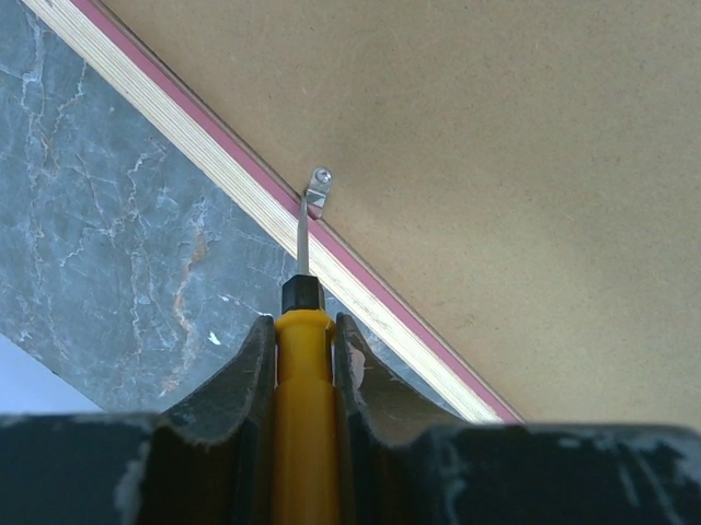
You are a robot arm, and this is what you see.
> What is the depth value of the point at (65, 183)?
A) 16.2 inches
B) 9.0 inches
B
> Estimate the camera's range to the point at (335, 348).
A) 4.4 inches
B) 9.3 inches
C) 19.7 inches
A
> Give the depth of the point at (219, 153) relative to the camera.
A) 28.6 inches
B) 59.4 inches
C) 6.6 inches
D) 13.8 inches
C
